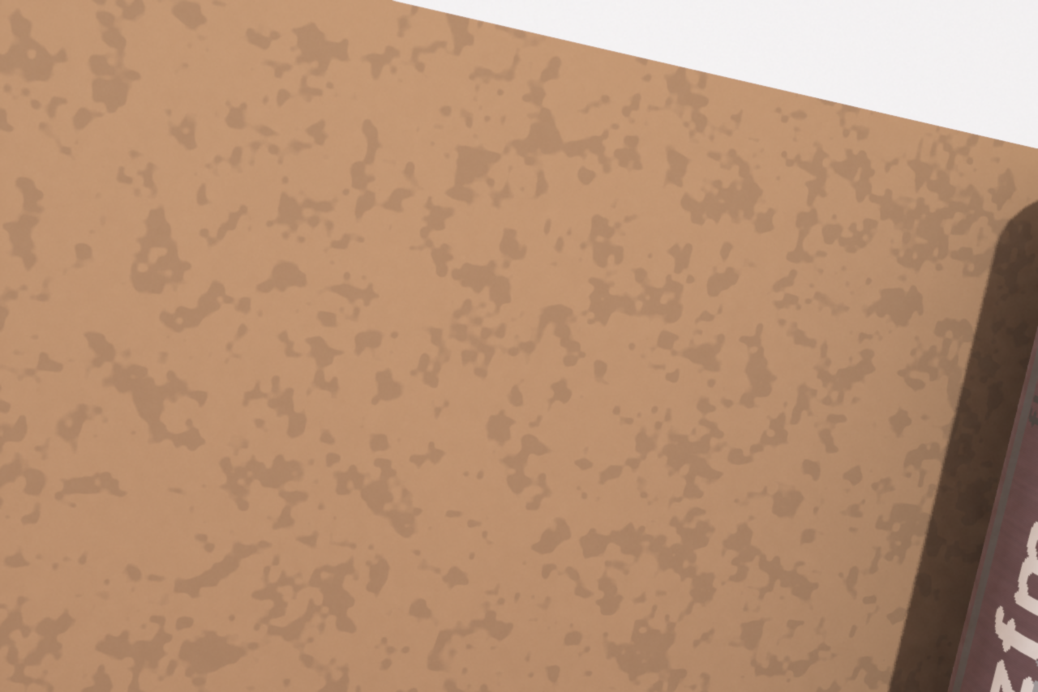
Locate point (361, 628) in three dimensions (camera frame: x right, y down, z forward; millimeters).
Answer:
(-21, 37, 202)

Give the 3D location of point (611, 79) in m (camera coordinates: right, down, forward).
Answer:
(0.012, -0.034, 0.198)

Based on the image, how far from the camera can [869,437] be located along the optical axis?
22.0 centimetres

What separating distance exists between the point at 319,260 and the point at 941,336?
9.1 centimetres

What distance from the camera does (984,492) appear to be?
0.748 ft

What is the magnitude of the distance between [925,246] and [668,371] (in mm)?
42

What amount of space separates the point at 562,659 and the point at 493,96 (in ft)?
0.25

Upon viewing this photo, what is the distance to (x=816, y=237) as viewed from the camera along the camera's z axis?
0.21 meters

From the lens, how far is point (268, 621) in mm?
198

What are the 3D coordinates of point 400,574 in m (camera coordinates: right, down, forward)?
(-0.016, 0.030, 0.202)

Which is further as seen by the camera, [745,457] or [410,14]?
[745,457]

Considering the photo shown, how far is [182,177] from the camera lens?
18.4cm

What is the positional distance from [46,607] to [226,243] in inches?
1.97

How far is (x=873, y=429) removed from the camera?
220mm

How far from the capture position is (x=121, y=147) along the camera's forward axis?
0.595 feet

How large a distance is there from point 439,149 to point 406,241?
0.01 m

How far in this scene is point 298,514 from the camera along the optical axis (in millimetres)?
196

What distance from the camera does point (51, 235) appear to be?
181 millimetres

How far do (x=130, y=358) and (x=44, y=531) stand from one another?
0.02m
